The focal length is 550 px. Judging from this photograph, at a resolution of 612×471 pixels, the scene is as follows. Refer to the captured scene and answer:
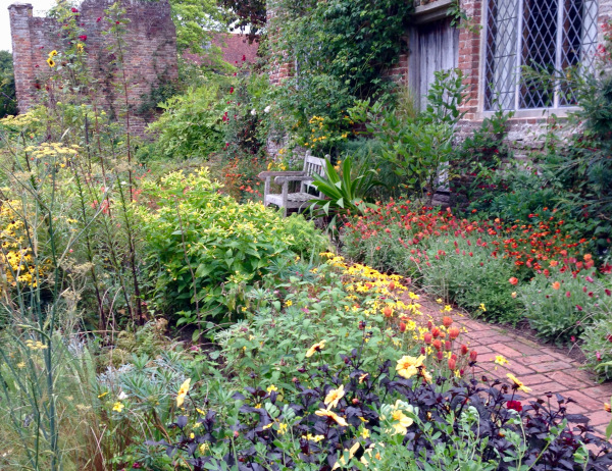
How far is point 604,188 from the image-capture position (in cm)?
467

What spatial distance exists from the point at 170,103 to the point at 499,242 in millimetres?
9951

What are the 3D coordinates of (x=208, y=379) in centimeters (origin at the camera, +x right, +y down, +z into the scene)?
(-44, 65, 248)

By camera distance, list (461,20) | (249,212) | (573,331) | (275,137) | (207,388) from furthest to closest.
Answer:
(275,137)
(461,20)
(249,212)
(573,331)
(207,388)

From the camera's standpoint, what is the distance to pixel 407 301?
4.17 metres

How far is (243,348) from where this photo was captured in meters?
2.71

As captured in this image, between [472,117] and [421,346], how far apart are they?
4.60 meters

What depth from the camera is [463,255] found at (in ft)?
15.0

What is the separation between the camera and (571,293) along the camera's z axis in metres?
3.85

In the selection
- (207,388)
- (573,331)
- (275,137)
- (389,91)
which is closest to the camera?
(207,388)

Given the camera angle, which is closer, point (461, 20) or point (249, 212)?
point (249, 212)

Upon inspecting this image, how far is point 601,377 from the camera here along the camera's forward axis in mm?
3275

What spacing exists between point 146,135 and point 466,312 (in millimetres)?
11979

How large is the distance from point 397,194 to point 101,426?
5485mm

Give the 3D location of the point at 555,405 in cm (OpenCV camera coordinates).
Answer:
(133, 91, 295)

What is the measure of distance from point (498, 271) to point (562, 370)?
1198 millimetres

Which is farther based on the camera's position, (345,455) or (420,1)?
(420,1)

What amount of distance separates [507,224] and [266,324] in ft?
11.2

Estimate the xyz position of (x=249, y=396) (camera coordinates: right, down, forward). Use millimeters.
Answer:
(-238, 674, 2318)

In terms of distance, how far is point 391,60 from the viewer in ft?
26.7

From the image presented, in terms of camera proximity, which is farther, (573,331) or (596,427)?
(573,331)

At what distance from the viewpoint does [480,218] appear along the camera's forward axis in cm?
600

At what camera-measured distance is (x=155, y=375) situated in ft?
9.11
